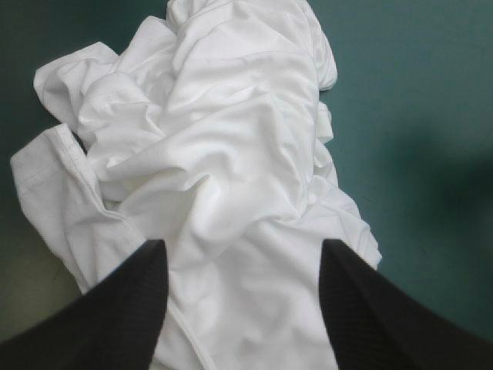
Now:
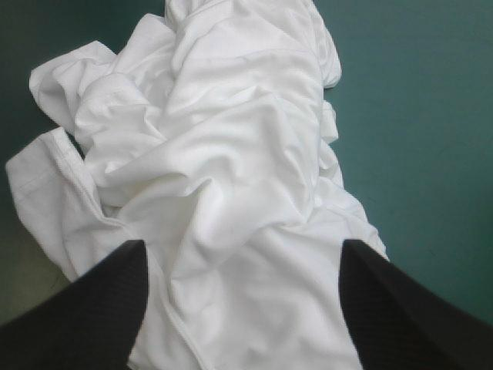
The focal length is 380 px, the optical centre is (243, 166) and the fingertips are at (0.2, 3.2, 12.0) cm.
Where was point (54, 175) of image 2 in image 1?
[57, 169]
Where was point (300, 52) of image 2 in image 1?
[296, 54]
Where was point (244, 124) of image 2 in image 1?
[241, 122]
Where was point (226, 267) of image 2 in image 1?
[223, 259]
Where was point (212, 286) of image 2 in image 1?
[208, 277]
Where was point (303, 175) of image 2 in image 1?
[298, 171]
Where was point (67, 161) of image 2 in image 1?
[70, 156]
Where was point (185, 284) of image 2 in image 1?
[183, 275]
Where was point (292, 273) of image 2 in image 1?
[286, 265]
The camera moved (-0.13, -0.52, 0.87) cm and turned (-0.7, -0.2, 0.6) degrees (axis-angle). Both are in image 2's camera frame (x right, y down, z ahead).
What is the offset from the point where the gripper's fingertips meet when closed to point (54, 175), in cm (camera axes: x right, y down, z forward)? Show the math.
Match in image 1: (57, 169)
Lens distortion: small
Without the rotation = (57, 169) rotated by (0.7, 0.2, -0.6) degrees = (59, 166)
Disparity in y = 166 - 175 = -9 px, too small to triangulate
Depth: about 23.3 cm
Right of the camera = (x - centre x) * depth / focal length = (54 - 243) * 23.3 / 380 = -11.6 cm
Down from the camera = (y - centre y) * depth / focal length = (175 - 166) * 23.3 / 380 = 0.6 cm
From the fingertips = (right, down, depth) - fingertips = (-11.6, 0.6, 23.3) - (0.2, 3.2, 12.0) = (-11.8, -2.6, 11.3) cm
Is that point where the fingertips would close? no
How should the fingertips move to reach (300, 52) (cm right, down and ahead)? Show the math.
Match in image 1: (296, 54)
Lens distortion: small
Without the rotation = (296, 54) rotated by (0.7, 0.2, -0.6) degrees = (296, 48)
Disparity in x = 296 - 300 = -4 px, too small to triangulate
Depth: about 24.0 cm
Right of the camera = (x - centre x) * depth / focal length = (300 - 243) * 24.0 / 380 = 3.6 cm
Down from the camera = (y - centre y) * depth / focal length = (52 - 166) * 24.0 / 380 = -7.2 cm
From the fingertips = (right, down, depth) - fingertips = (3.6, -7.2, 24.0) - (0.2, 3.2, 12.0) = (3.4, -10.4, 12.0) cm
Is that point where the fingertips would close? no
